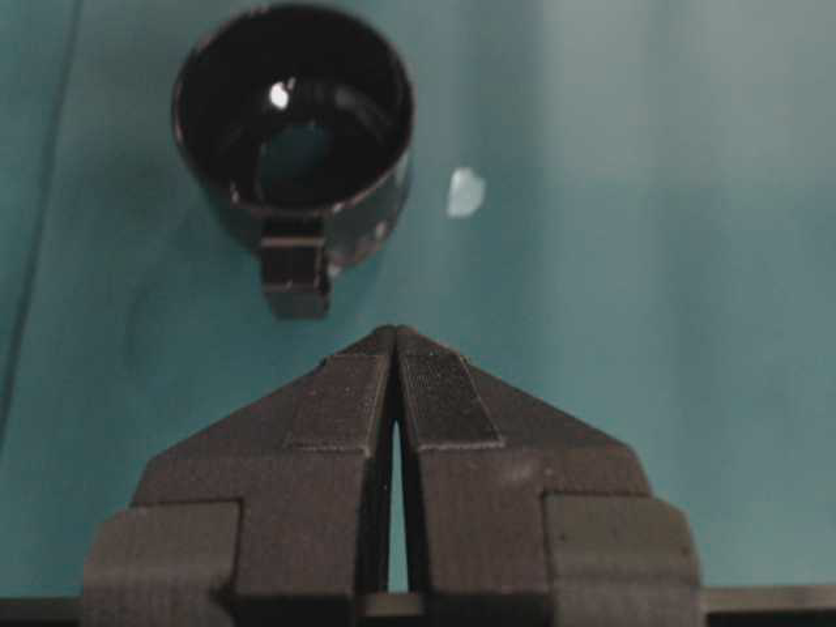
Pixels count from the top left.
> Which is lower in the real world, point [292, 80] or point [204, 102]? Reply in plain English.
Of point [292, 80] and point [204, 102], point [292, 80] is lower.
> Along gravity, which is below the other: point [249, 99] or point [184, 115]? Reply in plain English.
Of point [249, 99] and point [184, 115], point [249, 99] is lower.
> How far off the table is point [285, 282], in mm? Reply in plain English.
Point [285, 282] is 60 millimetres above the table.
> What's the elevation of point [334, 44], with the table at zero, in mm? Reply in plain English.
Point [334, 44] is 46 millimetres above the table.
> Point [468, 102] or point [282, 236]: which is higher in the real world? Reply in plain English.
The one that's higher is point [282, 236].
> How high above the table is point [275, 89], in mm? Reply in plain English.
Measured up from the table, point [275, 89] is at 20 millimetres.
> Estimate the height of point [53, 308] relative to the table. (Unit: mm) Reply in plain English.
Relative to the table, the height of point [53, 308] is 0 millimetres.
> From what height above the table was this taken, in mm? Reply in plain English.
The camera is 280 millimetres above the table.
